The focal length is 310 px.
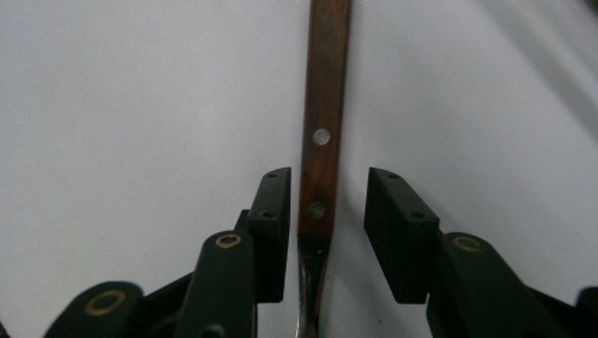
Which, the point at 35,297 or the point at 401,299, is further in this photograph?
the point at 35,297

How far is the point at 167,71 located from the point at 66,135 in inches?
1.98

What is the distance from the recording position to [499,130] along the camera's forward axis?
0.118 m

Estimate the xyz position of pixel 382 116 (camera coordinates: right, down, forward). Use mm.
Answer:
(33, -21, 121)

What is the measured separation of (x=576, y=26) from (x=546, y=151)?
0.052 m

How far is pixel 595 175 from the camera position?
11.4cm

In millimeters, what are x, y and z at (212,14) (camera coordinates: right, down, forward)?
(-37, -66, 129)

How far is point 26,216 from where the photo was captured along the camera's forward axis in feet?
0.413

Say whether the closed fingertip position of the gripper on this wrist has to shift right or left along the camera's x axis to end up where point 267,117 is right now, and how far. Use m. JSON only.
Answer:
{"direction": "left", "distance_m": 0.021}

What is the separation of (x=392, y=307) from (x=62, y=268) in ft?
0.431

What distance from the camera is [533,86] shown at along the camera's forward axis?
0.119 m

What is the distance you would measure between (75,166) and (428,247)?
0.136 meters

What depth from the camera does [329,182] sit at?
0.106 metres

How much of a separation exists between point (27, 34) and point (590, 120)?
9.21 inches

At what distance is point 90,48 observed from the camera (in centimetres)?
13.1

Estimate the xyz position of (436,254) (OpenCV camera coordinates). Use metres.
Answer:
(0.031, 0.019, 0.069)

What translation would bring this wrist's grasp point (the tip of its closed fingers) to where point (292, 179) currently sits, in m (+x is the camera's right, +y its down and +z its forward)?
(-0.011, -0.003, 0.001)

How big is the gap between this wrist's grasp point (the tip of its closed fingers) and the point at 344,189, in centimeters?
1.1

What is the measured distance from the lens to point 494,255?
64 millimetres

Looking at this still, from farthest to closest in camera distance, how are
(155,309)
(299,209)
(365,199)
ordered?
(365,199), (299,209), (155,309)

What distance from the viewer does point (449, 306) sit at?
6.2 centimetres

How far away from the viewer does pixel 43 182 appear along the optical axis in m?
0.127

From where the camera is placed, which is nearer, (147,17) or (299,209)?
(299,209)

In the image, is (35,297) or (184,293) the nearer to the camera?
(184,293)

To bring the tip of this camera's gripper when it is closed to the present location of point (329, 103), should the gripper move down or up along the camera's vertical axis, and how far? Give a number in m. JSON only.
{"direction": "up", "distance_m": 0.031}

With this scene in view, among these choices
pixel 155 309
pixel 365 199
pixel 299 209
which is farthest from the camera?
pixel 365 199

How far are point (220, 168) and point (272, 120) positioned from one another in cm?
2.8
